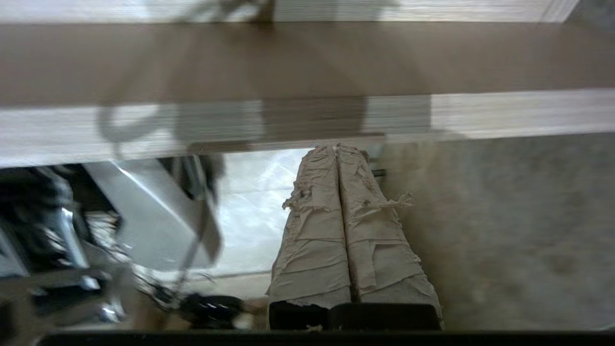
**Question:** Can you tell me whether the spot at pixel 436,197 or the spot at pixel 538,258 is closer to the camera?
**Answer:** The spot at pixel 538,258

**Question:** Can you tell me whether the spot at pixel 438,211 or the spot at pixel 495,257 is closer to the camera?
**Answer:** The spot at pixel 495,257

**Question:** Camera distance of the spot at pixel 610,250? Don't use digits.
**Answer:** Twenty-eight centimetres

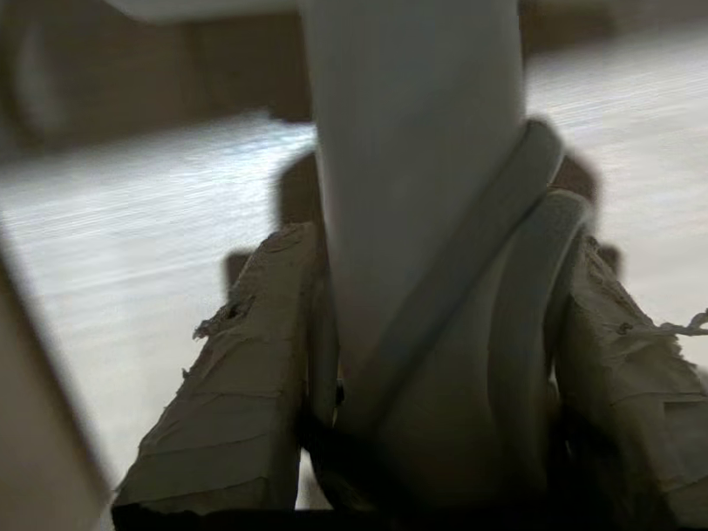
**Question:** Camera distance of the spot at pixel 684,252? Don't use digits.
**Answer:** Fourteen centimetres

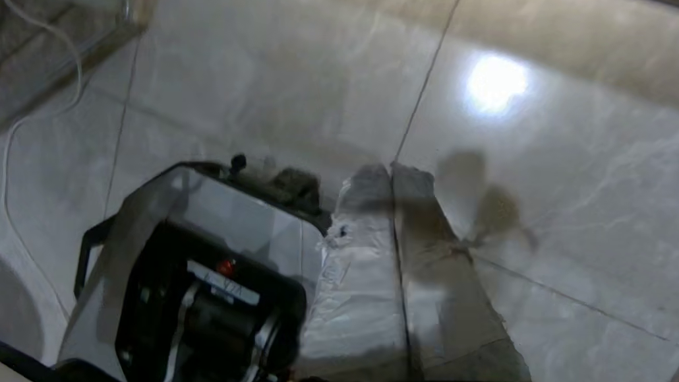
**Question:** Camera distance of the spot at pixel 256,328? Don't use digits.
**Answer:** Sixty centimetres

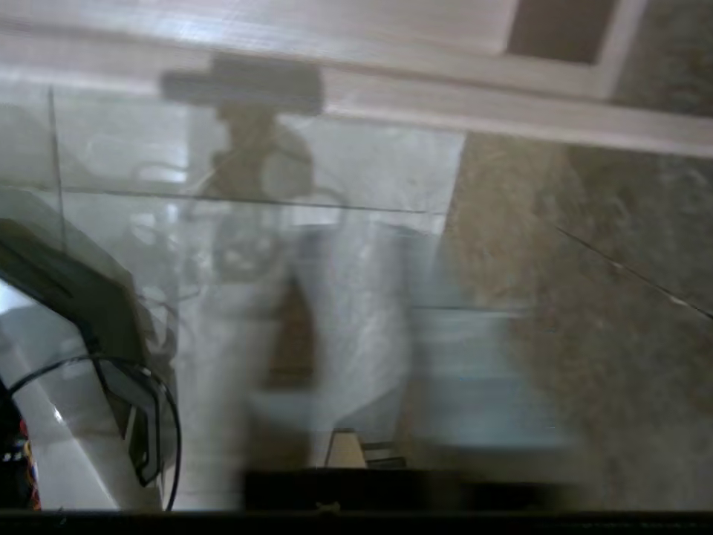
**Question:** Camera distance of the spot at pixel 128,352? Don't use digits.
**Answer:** Fifty-six centimetres

